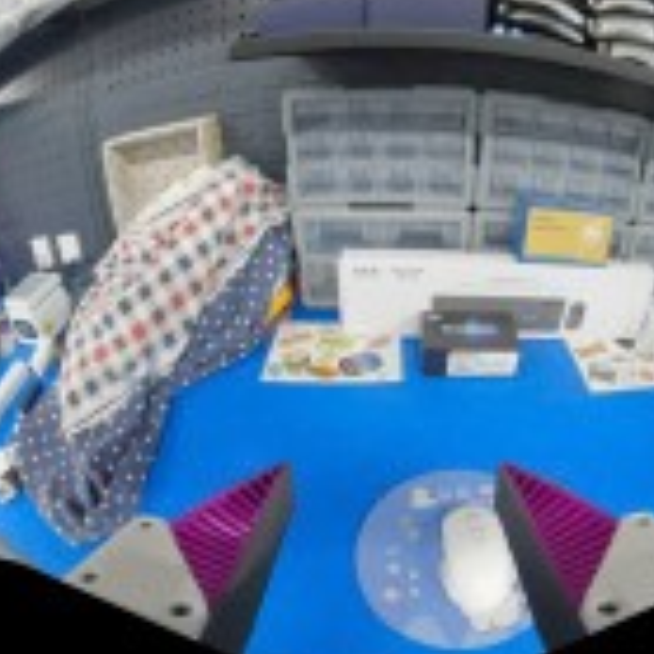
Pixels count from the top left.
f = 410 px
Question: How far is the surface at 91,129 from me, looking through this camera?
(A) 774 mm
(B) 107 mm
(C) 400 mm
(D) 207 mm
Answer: (A) 774 mm

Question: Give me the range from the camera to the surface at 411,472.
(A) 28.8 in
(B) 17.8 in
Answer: (B) 17.8 in

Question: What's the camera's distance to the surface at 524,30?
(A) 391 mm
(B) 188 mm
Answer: (A) 391 mm

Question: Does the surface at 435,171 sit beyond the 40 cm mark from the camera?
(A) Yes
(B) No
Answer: (A) Yes

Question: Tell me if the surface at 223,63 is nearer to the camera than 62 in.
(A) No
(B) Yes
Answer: (B) Yes

